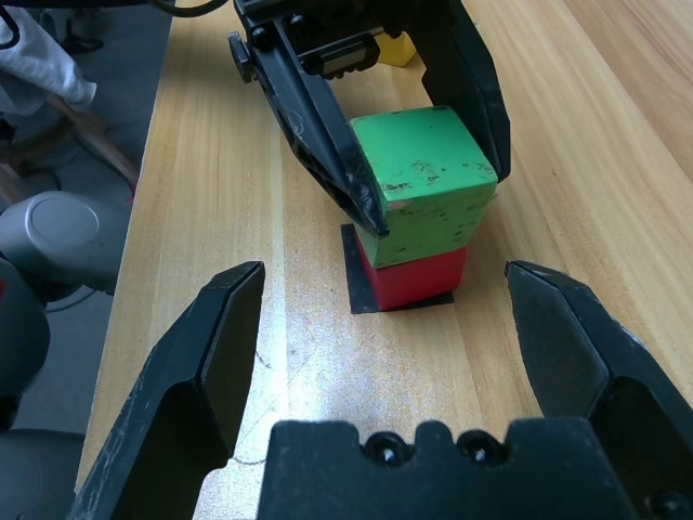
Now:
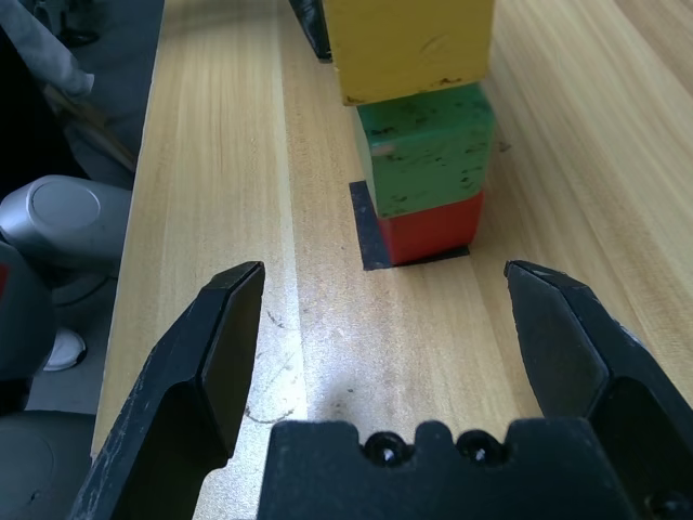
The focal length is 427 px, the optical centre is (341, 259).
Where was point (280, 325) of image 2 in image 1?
[268, 365]
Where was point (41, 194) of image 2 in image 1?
[41, 210]
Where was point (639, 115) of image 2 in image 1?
[621, 169]
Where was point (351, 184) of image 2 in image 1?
[342, 226]
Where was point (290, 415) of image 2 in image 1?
hidden
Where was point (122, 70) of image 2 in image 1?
[125, 79]
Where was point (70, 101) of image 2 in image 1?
[72, 108]
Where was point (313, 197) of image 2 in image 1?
[305, 237]
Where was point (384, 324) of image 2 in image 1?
[369, 369]
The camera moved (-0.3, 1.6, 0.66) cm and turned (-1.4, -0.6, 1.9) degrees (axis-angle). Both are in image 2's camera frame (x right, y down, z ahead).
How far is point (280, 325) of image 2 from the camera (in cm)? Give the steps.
In image 1: (268, 365)
Lens distortion: small
Corrected for the turn = (268, 365) rotated by (1.4, 0.6, -1.9) degrees = (276, 356)
Shift in y = 356 - 325 = 31 px
Pixels from centre = 356 - 259 = 97 px
Depth = (focal length * move down - pixels from centre * move ahead) / shift = (427 * 1.6 - 97 * 0.66) / 31 = (683.2 - 64.02) / 31 = 619.18 / 31 = 20.0 cm
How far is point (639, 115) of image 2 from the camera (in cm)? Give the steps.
In image 1: (621, 169)
Lens distortion: small
Corrected for the turn = (621, 169) rotated by (1.4, 0.6, -1.9) degrees = (626, 148)
Shift in y = 148 - 115 = 33 px
Pixels from centre = 148 - 259 = -111 px
Depth = (focal length * move down - pixels from centre * move ahead) / shift = (427 * 1.6 - (-111) * 0.66) / 33 = (683.2 - (-73.26)) / 33 = 756.46 / 33 = 22.9 cm
